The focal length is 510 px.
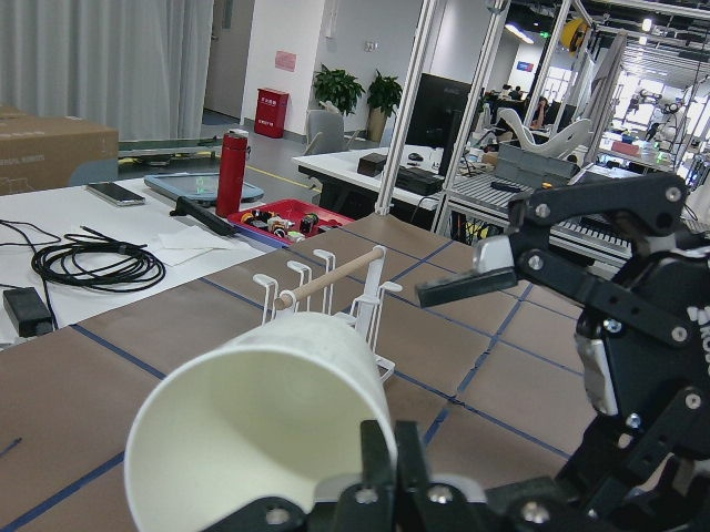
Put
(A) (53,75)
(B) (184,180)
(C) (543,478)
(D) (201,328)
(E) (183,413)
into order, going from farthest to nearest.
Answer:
(A) (53,75)
(B) (184,180)
(D) (201,328)
(C) (543,478)
(E) (183,413)

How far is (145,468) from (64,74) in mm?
4083

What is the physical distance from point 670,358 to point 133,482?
0.623 ft

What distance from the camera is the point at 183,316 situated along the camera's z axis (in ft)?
2.551

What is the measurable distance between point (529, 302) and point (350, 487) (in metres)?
1.072

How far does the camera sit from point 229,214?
1388mm

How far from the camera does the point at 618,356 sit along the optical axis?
0.618 feet

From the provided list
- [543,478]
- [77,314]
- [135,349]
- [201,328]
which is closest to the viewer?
[543,478]

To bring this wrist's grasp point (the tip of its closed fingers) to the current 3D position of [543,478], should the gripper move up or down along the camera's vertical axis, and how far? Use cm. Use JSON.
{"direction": "down", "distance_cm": 3.4}

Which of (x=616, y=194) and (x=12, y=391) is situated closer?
(x=616, y=194)

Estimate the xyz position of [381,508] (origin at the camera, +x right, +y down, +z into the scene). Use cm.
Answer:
(0.5, 5.1, 10.9)

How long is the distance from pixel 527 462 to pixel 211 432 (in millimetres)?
550

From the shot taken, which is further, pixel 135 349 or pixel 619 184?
pixel 135 349

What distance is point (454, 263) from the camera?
1240 millimetres

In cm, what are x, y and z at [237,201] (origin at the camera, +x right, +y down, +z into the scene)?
(-32.6, -18.2, 139.9)

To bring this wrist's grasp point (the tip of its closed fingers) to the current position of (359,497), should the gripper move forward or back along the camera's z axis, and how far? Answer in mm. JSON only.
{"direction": "back", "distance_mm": 48}

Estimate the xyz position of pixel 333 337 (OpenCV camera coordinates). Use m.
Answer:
(-0.009, 0.026, 0.190)

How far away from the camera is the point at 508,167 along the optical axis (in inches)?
94.27

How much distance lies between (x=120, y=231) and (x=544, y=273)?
1173mm

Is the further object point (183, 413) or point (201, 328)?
point (201, 328)

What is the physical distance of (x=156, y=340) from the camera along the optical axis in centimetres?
70.8

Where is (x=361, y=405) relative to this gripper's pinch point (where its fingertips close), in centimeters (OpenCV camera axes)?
(-1.1, -0.2, 4.8)

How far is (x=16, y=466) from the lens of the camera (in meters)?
0.480

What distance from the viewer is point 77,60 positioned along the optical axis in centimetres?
352.9

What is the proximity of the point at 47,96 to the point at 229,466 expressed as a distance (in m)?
4.019

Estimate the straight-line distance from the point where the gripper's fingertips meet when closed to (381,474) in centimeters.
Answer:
3.7

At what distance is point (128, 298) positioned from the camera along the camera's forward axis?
93.4cm
